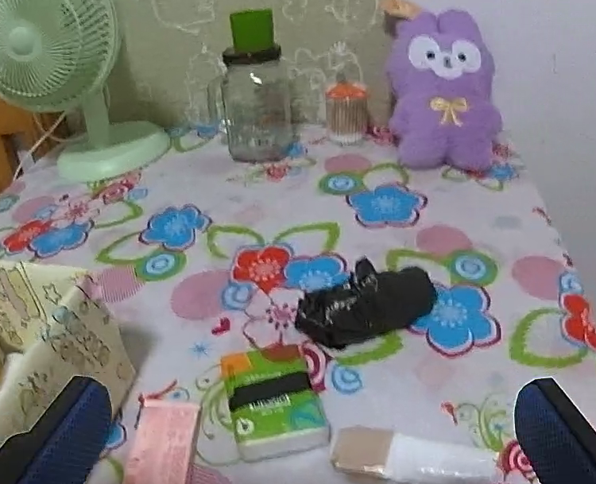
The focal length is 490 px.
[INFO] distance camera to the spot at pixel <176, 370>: 33.8 cm
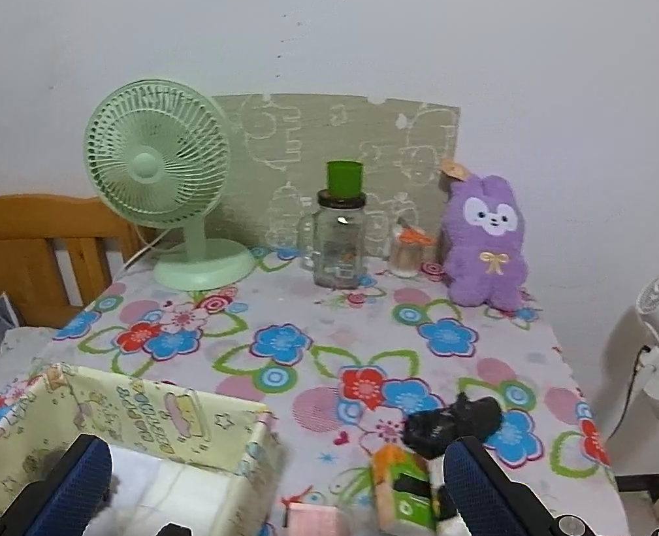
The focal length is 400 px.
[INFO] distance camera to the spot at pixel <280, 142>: 67.9 cm
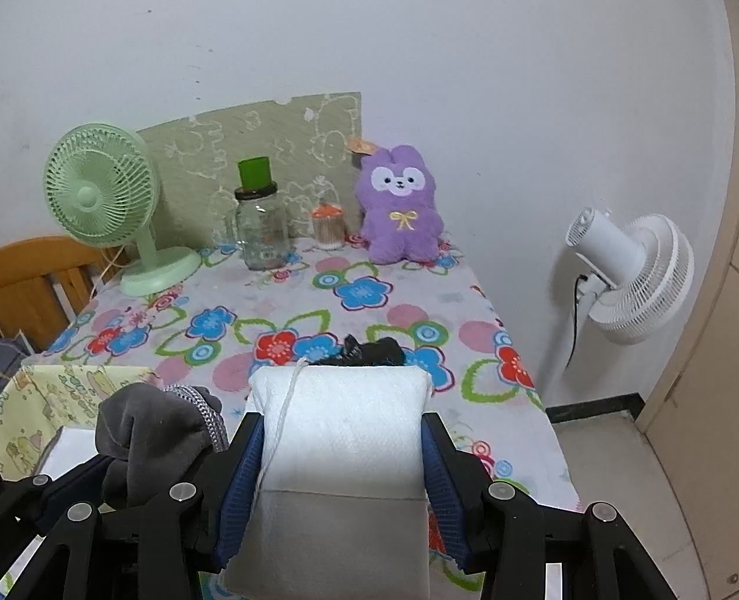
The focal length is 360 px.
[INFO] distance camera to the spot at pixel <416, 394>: 11.8 cm
